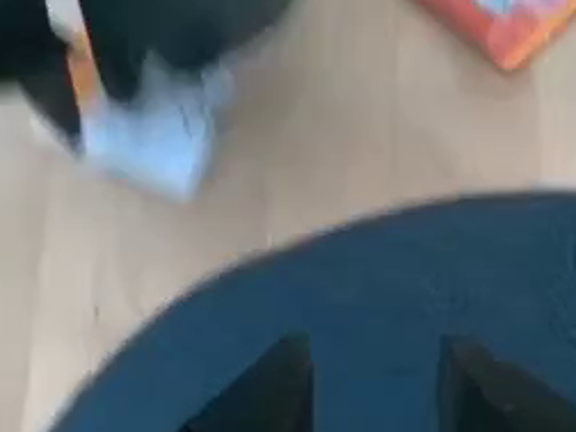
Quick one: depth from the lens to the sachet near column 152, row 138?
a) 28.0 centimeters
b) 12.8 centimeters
a)

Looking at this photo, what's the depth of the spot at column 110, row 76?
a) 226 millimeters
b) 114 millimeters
a)

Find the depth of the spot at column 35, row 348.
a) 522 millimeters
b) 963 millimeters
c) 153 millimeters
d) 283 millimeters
d)

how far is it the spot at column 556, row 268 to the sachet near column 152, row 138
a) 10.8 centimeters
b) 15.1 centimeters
b)

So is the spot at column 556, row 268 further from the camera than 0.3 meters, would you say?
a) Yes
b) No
b)

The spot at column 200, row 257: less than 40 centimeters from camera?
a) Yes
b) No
a)

